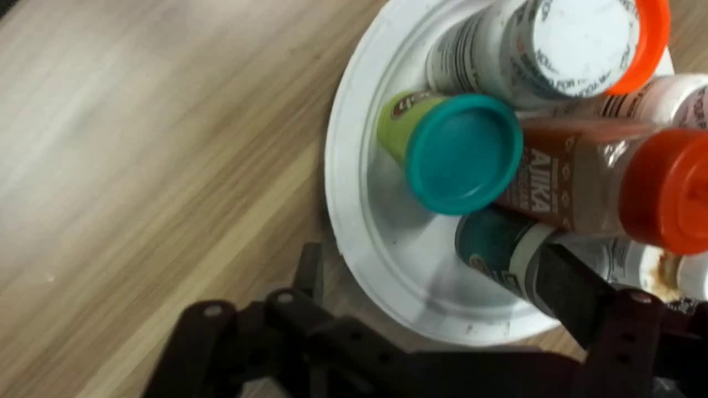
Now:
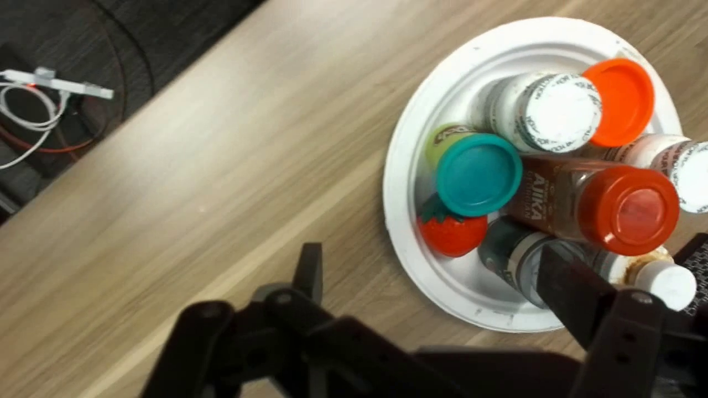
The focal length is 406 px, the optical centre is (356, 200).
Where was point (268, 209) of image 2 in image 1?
[160, 255]
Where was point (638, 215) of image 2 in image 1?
[705, 200]
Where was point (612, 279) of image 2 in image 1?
[641, 273]
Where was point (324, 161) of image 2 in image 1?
[234, 171]
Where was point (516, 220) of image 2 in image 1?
[507, 210]
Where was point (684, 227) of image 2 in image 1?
hidden
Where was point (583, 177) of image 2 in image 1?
[617, 150]
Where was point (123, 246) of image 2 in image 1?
out of view
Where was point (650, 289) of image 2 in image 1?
[698, 283]
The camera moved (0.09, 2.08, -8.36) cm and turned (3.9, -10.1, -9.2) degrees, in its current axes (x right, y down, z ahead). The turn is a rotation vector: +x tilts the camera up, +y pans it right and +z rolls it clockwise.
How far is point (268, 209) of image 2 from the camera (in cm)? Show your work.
Same point in image 1: (160, 255)
Lens distortion: small
Corrected for the turn = (160, 255) rotated by (-3.9, 10.1, 9.2) degrees = (233, 254)
Disparity in y = 254 - 209 = 45 px
Pixels from centre = 254 - 200 = 54 px
Depth = (focal length * move down - pixels from centre * move ahead) / disparity = (406 * 2.08 - 54 * (-8.36)) / 45 = (844.48 - (-451.44)) / 45 = 1295.92 / 45 = 28.8 cm
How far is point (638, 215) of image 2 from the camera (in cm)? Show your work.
Same point in image 1: (705, 200)
Lens distortion: small
Corrected for the turn = (705, 200) rotated by (-3.9, 10.1, 9.2) degrees = (849, 304)
Disparity in x = 849 - 638 = 211 px
Pixels from centre = 849 - 356 = 493 px
Depth = (focal length * move right - pixels from centre * move ahead) / disparity = (406 * 0.09 - 493 * (-8.36)) / 211 = (36.54 - (-4121.48)) / 211 = 4158.02 / 211 = 19.7 cm
